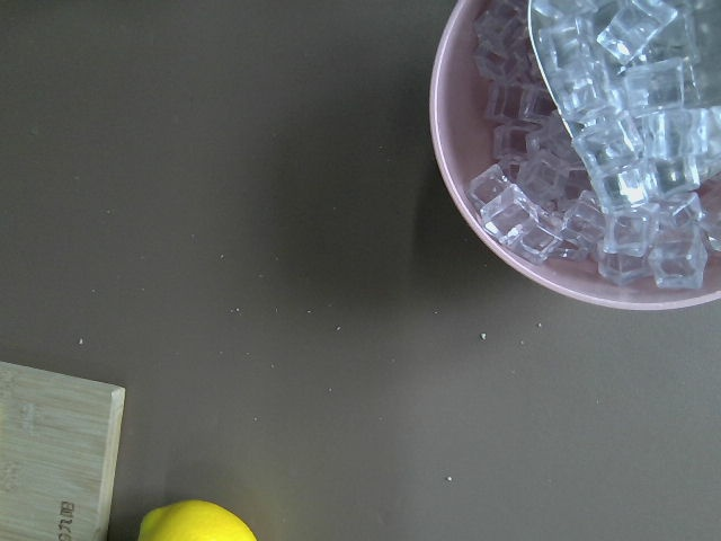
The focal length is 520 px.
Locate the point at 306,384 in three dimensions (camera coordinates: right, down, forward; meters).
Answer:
(-0.039, 0.082, 0.369)

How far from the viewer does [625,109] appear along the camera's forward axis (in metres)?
0.26

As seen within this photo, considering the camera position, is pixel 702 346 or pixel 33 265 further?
pixel 33 265

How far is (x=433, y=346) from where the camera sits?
14.12 inches

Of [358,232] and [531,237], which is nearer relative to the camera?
[531,237]

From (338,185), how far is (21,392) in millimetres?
274

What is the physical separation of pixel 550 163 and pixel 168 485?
1.120ft

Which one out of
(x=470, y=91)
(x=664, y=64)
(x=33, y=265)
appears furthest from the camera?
(x=33, y=265)

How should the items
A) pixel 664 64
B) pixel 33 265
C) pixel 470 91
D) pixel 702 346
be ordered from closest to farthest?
pixel 664 64
pixel 470 91
pixel 702 346
pixel 33 265

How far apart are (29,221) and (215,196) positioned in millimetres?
148

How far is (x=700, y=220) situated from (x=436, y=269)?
0.15m

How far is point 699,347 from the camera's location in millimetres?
338

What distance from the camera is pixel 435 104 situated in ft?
0.84

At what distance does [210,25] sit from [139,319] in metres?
0.22

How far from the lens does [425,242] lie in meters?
0.36

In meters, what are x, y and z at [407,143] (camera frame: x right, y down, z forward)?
(0.031, -0.086, 0.360)

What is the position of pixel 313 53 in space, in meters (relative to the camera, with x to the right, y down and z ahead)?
(-0.034, -0.152, 0.367)

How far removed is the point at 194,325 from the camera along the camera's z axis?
1.243 ft

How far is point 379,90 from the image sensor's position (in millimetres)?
362

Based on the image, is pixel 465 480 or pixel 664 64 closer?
pixel 664 64

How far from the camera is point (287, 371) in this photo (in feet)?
1.22

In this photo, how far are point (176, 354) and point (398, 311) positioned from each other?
0.542 feet

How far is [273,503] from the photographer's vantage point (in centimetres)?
37.3
